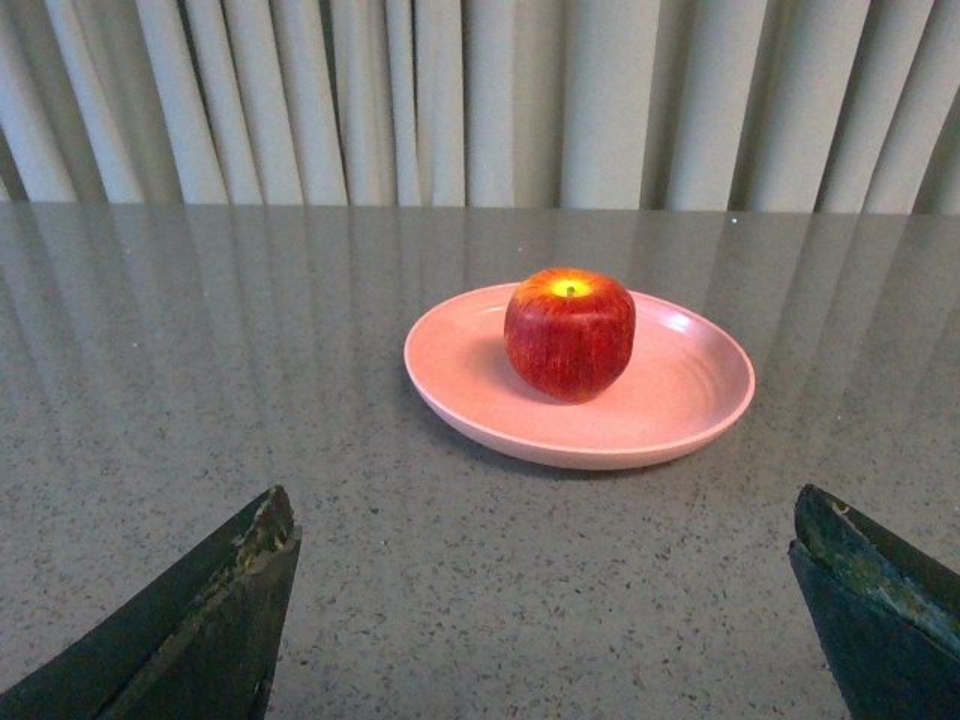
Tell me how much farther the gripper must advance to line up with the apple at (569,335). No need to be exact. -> 19 cm.
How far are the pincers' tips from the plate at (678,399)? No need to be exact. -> 26 cm.
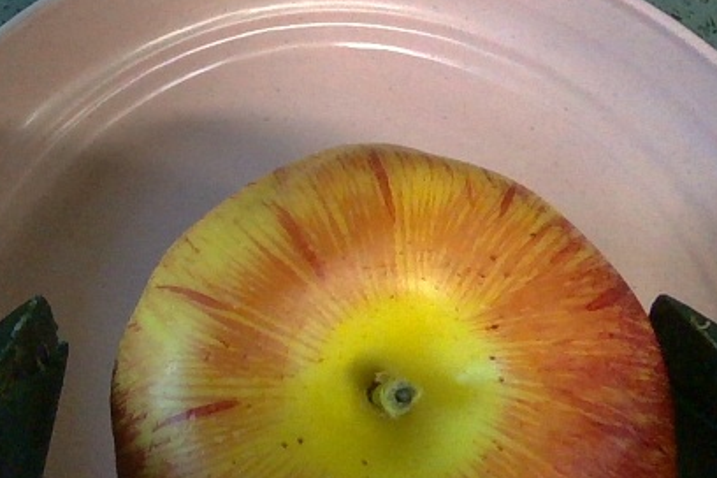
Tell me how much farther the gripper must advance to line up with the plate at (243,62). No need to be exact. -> 7 cm.
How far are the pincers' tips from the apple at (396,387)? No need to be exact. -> 3 cm.
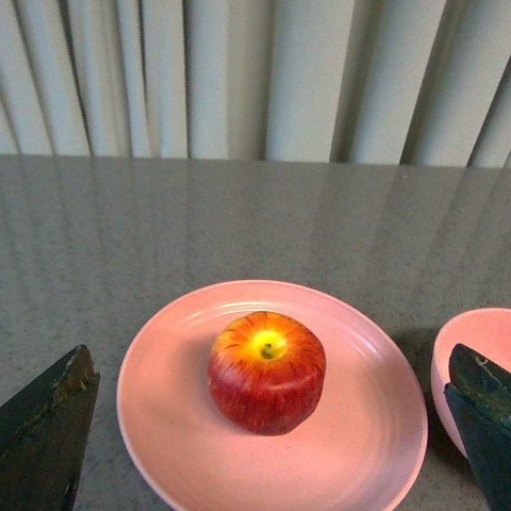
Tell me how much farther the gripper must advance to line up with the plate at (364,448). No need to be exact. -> 9 cm.
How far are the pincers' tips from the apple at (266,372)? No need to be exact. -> 14 cm.
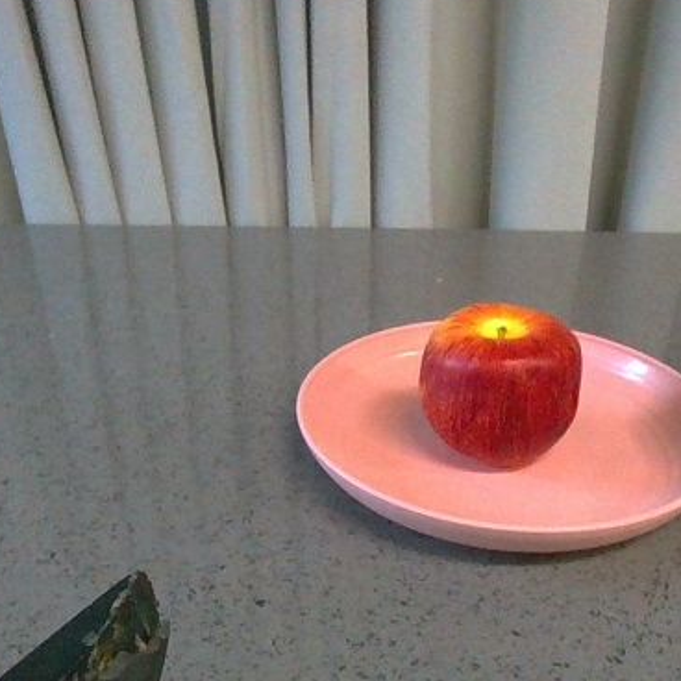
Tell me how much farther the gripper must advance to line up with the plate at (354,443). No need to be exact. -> 22 cm.
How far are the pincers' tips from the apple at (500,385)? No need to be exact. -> 21 cm.
